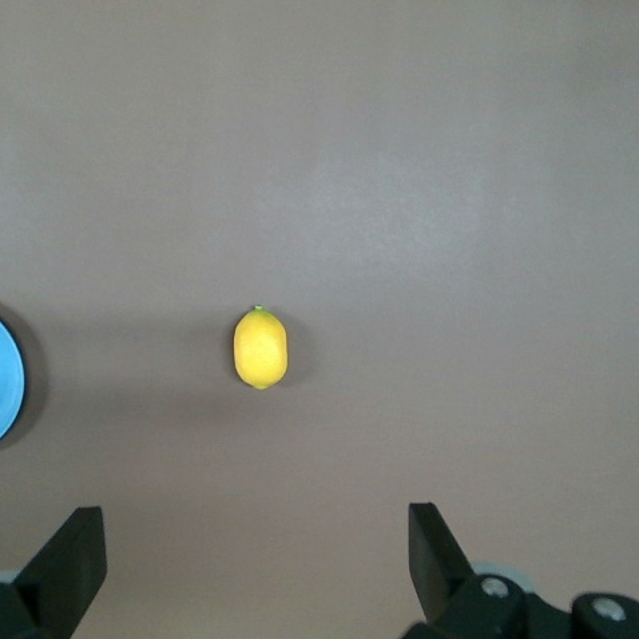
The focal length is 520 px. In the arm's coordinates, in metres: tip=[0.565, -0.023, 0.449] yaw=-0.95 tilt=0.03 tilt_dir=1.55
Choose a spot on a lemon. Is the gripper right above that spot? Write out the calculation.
Lemon: at (258, 348)
Going straight down, the gripper lands at: (286, 341)
Gap right in the image ≈ -0.029 m
Gap up in the image ≈ -0.004 m
Image right, in the arm's axes = (cos(yaw), sin(yaw)) = (cos(-0.95), sin(-0.95)) = (0.582, -0.813)
Image up, in the arm's axes = (-sin(yaw), cos(yaw)) = (0.813, 0.582)
Move = gap right · image right + gap up · image up = -0.029 · (0.582, -0.813) + (-0.004) · (0.813, 0.582) = (-0.020, 0.021) m
New position = tip + move = (0.565, -0.023) + (-0.020, 0.021) = (0.545, -0.002) m
Length of the move = √((-0.020)² + 0.021²) = 0.029 m
Lined up (within 0.02 m)? 0.029 ≥ 0.02, so no
